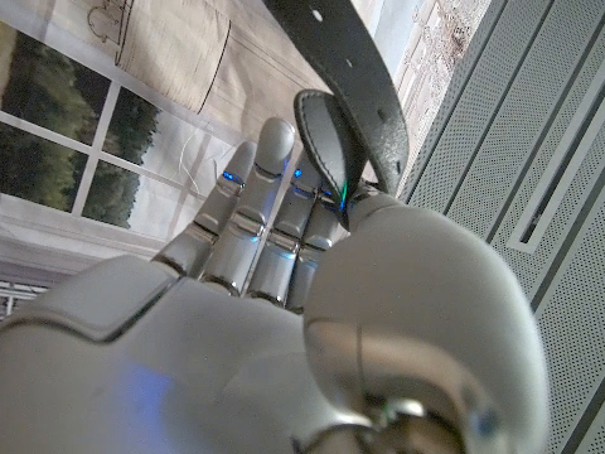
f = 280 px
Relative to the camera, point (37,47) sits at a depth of 287 mm.
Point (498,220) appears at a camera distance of 1144 mm.
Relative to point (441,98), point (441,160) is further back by 798 mm.
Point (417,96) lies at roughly 554 mm from the camera.
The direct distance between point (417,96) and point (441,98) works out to 94 mm.
